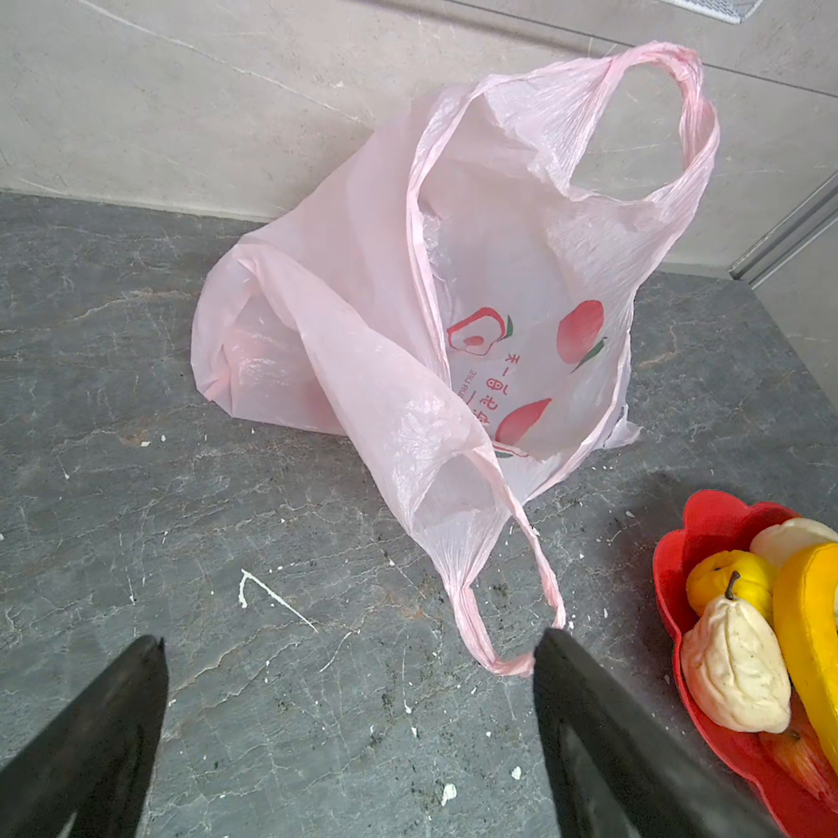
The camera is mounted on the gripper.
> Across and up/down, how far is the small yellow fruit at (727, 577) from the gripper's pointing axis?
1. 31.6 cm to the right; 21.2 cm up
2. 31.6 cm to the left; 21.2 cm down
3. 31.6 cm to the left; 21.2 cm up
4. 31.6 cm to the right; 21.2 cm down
4.
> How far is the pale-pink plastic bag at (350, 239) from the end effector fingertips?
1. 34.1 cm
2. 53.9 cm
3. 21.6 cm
1.
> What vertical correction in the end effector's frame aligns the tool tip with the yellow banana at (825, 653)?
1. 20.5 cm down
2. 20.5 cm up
1.
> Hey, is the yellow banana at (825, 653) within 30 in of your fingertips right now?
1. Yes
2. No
1.
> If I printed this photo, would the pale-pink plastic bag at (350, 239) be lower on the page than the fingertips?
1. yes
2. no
2.
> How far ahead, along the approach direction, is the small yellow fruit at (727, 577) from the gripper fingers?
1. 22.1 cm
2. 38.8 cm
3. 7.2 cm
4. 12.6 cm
1.
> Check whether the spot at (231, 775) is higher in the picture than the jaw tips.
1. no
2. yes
1.
